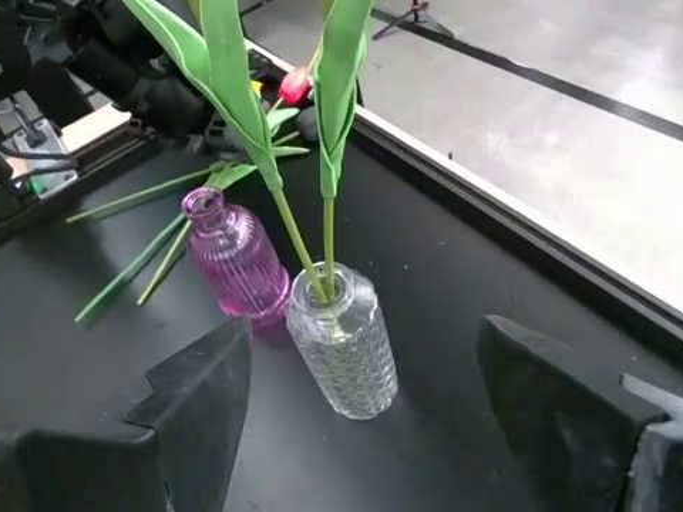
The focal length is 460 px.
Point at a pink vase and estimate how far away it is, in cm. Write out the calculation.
Pixel: (231, 256)
Edge pixels: (204, 274), (268, 237)
Size in the image = √((268 - 204)² + (274 - 237)²) = 74 px
Actual size ≈ 5.6 cm
Distance = focal length × actual size / size in the image = 460 × 5.6 / 74 = 34.8 cm
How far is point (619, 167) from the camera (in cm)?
156.0
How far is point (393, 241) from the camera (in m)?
0.43
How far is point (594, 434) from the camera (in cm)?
6.8
